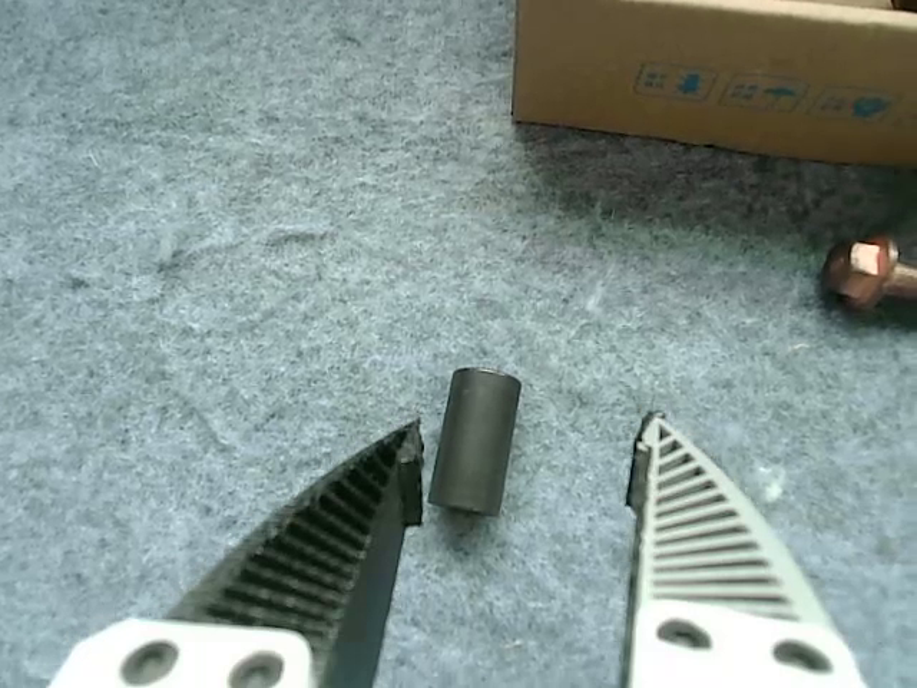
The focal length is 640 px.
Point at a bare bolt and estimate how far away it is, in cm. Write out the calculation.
Location: (864, 271)
Opposite edges: (863, 239), (875, 304)
Span in pixels = sqrt((875 - 863)^2 + (304 - 239)^2) = 66 px
Actual span ≈ 1.7 cm
Depth = focal length * actual span / span in pixels = 640 * 1.7 / 66 = 16.5 cm
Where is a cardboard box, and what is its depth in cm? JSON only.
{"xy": [778, 78], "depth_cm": 15.9}
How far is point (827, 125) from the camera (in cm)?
17.2
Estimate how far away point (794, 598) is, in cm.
8.1
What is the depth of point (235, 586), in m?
0.09
